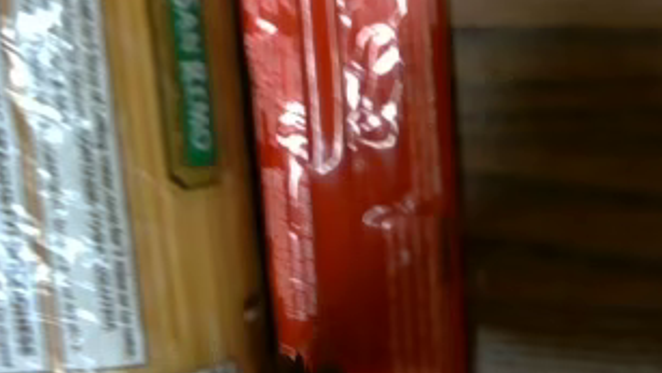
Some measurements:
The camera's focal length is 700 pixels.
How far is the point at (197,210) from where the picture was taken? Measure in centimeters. 10.1 cm
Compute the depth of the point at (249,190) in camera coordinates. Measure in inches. 4.3 in
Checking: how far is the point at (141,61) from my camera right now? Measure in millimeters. 94 mm
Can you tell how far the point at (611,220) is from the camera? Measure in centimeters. 10.1 cm
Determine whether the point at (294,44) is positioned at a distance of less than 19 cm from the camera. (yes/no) Yes
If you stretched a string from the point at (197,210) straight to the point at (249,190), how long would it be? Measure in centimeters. 1.1 cm
